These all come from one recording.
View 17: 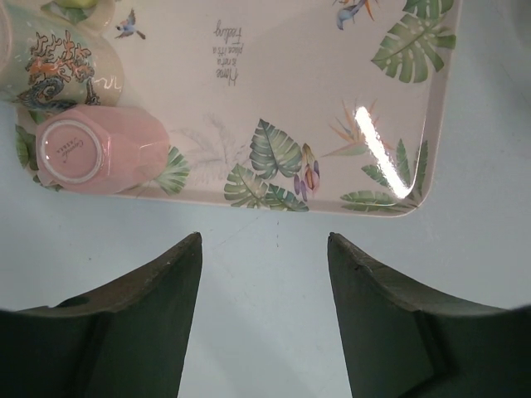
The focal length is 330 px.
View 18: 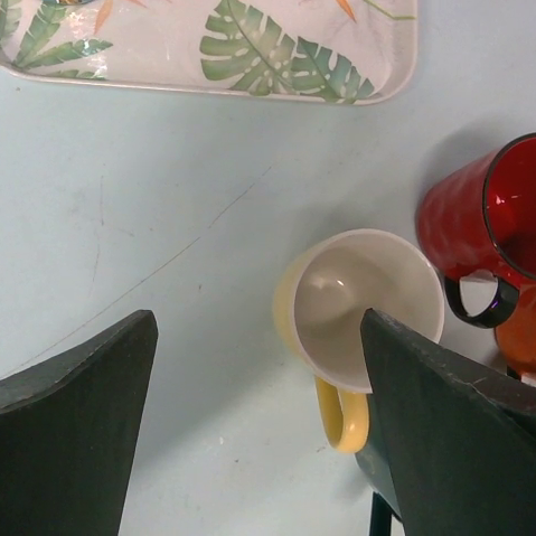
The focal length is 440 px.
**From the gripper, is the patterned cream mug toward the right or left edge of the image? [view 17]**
left

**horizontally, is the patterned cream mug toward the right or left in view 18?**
right

